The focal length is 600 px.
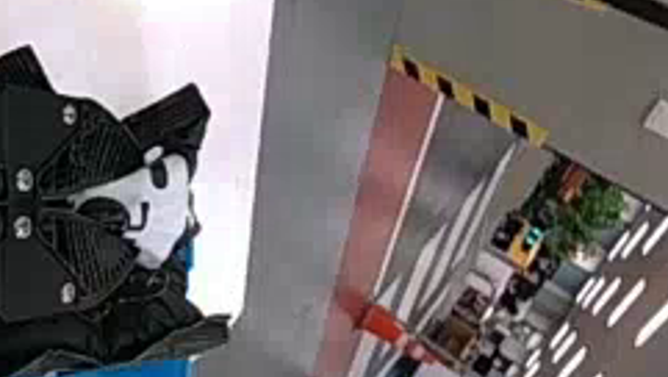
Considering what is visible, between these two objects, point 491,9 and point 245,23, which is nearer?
point 245,23

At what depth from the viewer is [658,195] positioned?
2.376 m

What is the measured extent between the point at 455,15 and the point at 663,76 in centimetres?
83.0

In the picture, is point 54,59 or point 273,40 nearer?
point 54,59

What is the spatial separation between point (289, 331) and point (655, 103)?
8.258ft

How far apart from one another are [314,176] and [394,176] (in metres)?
1.157

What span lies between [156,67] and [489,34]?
2198mm

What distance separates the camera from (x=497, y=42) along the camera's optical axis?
2.466 metres

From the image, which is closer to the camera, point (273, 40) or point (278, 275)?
point (273, 40)

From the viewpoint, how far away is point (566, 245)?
1066.1 cm

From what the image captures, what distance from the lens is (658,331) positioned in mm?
6286

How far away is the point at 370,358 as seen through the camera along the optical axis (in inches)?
255.57

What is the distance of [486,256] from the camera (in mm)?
9596

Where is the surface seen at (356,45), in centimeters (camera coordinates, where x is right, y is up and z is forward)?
(9.2, 59.7, 252.3)

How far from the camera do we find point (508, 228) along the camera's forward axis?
384.97 inches

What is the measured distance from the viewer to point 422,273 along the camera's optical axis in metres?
6.381

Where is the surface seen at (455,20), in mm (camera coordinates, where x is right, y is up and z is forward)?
(510, 703, 2529)

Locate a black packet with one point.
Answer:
(40,345)
